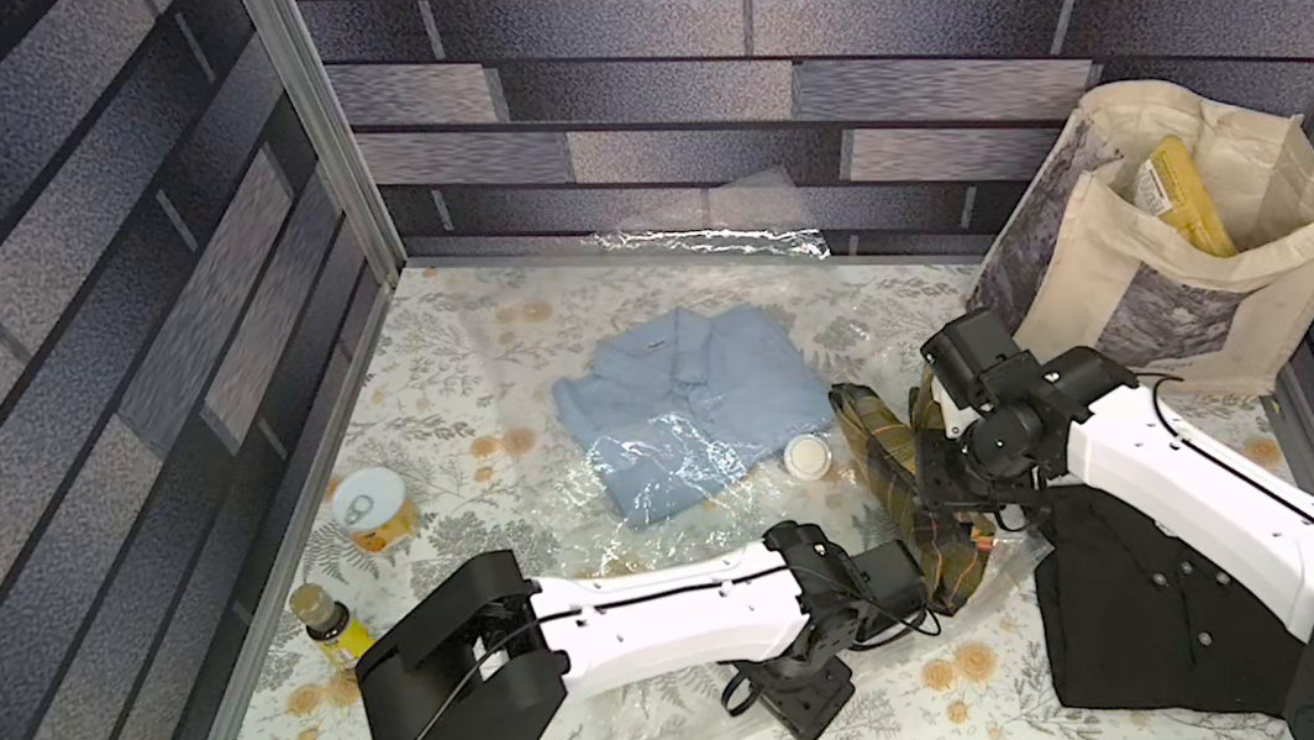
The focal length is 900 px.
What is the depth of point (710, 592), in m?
0.540
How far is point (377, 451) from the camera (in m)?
1.045
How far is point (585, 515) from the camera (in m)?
0.989
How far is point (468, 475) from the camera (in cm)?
102.6
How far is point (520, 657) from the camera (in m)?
0.487
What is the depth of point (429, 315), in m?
1.178
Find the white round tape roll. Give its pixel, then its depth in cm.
(367, 500), 93.4 cm
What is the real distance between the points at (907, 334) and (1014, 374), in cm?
48.4
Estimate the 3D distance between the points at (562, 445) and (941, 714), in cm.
51.1
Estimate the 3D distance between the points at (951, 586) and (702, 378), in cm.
39.7
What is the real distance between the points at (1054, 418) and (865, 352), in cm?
55.2
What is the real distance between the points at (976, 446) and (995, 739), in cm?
32.2
